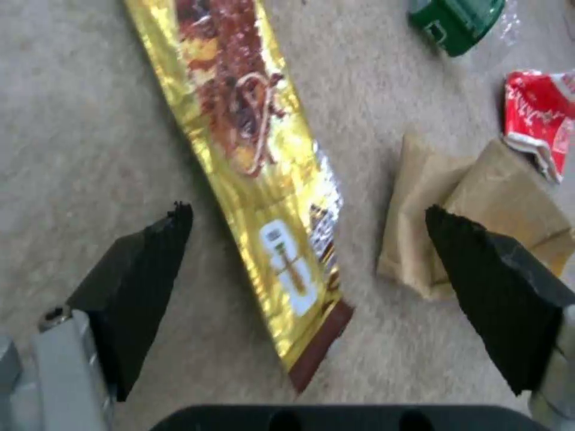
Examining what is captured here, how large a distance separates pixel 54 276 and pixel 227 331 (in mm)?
60

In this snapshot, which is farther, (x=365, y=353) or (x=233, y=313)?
(x=365, y=353)

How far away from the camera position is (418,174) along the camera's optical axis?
0.17 metres

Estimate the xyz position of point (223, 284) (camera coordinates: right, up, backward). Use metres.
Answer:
(-0.027, -0.021, -0.121)

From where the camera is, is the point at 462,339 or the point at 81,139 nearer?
the point at 81,139

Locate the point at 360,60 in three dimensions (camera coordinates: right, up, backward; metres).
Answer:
(0.050, 0.082, -0.202)

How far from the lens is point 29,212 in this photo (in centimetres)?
8.9

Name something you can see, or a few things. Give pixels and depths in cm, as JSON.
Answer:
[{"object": "gold wrapper", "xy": [257, 162], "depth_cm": 13.1}]

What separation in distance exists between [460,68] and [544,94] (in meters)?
0.13

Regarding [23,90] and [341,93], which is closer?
[23,90]

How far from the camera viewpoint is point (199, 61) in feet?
0.42

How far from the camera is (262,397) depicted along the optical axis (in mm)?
119

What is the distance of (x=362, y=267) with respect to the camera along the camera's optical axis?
163 mm

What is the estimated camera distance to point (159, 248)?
93 millimetres

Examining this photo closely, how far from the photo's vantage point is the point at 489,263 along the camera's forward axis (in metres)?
0.09

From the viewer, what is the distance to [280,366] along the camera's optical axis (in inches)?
5.03

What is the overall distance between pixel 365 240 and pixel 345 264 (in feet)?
0.07

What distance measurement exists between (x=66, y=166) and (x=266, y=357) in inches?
3.60
